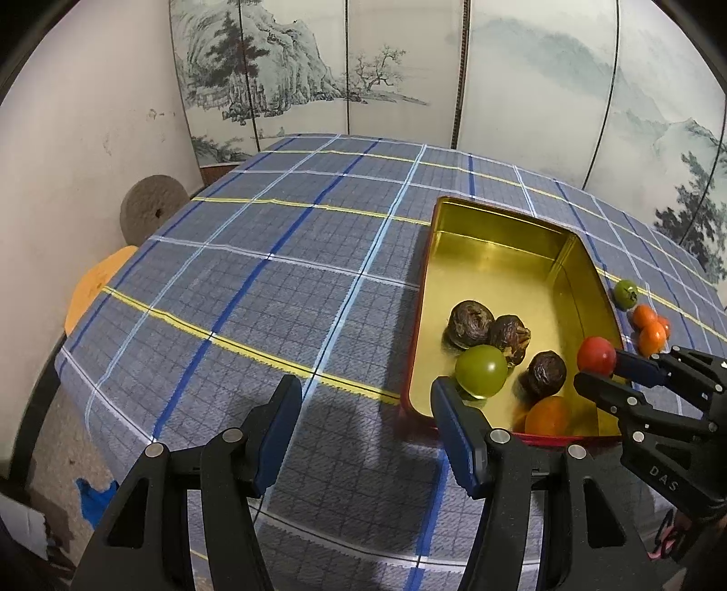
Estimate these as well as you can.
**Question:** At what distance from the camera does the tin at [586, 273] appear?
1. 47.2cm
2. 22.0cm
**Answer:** 2.

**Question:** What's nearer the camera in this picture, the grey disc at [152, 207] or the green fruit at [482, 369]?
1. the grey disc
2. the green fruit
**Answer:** 2.

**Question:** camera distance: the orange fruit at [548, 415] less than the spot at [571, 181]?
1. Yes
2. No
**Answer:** 1.

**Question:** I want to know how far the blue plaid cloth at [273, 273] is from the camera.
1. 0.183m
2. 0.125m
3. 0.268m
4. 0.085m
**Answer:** 3.

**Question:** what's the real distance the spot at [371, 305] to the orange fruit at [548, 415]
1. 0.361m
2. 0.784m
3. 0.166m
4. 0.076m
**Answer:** 3.

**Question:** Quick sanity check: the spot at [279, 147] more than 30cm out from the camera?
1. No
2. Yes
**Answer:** 2.

